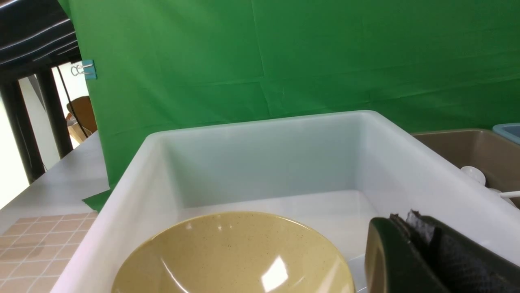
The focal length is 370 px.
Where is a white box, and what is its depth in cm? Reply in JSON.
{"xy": [260, 125], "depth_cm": 63.9}
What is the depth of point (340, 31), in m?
0.635
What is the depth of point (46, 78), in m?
1.214
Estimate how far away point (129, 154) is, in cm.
70.3
